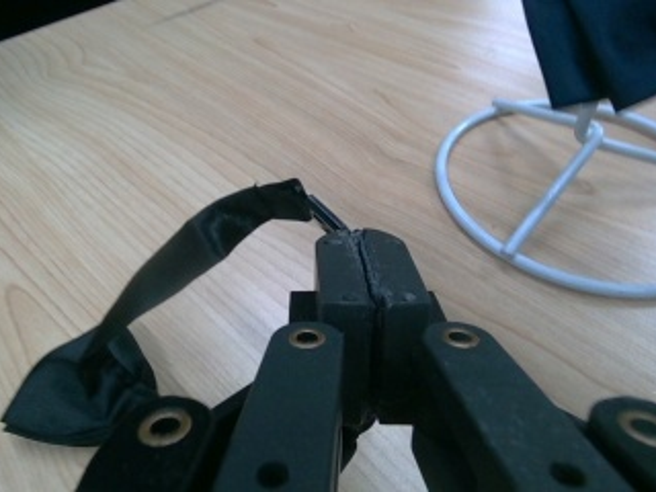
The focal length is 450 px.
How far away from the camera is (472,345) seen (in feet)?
0.235

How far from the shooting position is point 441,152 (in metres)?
0.231

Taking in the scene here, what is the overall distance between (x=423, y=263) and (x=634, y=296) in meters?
0.080

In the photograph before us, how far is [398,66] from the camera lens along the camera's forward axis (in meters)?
0.298

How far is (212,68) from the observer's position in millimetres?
309

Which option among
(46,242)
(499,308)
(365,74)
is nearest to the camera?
(499,308)

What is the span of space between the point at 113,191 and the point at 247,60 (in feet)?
0.473

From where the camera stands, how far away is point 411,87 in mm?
280

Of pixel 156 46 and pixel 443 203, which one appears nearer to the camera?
pixel 443 203

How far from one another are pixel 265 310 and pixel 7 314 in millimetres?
108

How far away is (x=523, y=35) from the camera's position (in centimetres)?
31.9

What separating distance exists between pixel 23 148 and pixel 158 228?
4.75 inches

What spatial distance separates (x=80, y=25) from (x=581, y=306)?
1.394 ft

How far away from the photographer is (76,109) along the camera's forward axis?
0.283 meters

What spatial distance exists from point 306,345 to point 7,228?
0.212m

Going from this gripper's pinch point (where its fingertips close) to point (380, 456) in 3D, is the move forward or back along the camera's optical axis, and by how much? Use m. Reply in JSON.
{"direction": "forward", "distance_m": 0.028}

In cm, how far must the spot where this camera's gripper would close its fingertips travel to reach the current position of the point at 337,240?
1.1

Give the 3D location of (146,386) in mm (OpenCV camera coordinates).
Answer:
(-62, 48, 151)

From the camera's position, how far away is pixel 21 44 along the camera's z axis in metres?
0.356

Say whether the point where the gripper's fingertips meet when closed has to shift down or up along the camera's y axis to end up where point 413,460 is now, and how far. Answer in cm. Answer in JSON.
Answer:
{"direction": "down", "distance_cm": 6.1}

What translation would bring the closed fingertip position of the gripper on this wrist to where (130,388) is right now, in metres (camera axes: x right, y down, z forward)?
(-0.071, 0.040, 0.031)

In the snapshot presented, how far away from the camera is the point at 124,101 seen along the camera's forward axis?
286 mm

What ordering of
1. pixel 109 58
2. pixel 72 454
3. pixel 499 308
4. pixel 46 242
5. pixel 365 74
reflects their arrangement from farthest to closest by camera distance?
1. pixel 109 58
2. pixel 365 74
3. pixel 46 242
4. pixel 499 308
5. pixel 72 454

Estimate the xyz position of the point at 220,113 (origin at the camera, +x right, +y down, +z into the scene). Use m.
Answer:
(-0.066, -0.081, 0.271)

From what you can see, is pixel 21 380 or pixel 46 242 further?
pixel 46 242

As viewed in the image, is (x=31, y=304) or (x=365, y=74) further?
(x=365, y=74)

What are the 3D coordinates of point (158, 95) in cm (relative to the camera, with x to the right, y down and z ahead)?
(-11.1, -9.9, 28.9)
